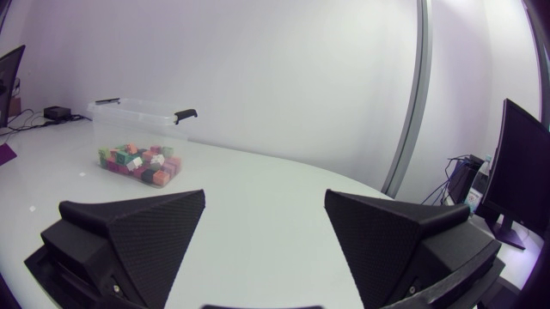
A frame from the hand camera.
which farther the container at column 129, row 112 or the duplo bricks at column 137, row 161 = duplo bricks
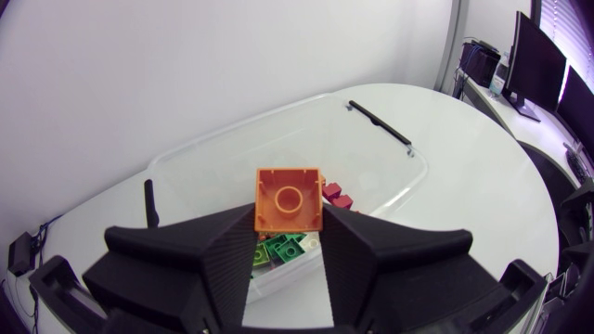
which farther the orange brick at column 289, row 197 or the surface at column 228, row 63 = surface at column 228, row 63
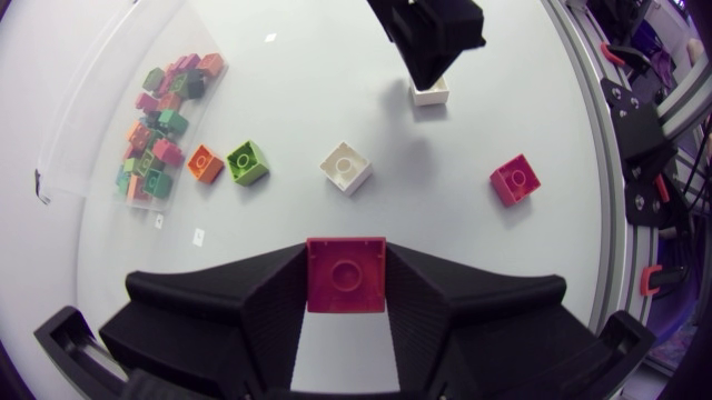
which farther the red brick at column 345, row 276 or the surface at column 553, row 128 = surface at column 553, row 128
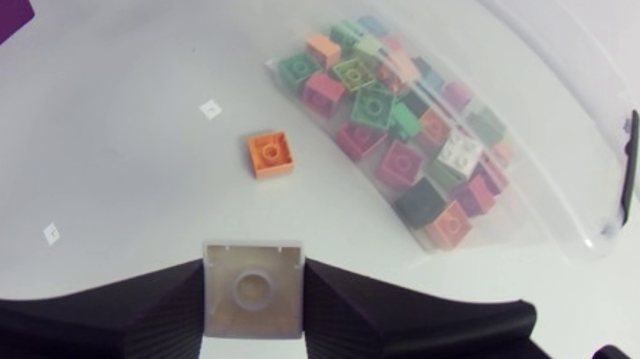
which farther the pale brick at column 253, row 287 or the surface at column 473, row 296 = surface at column 473, row 296
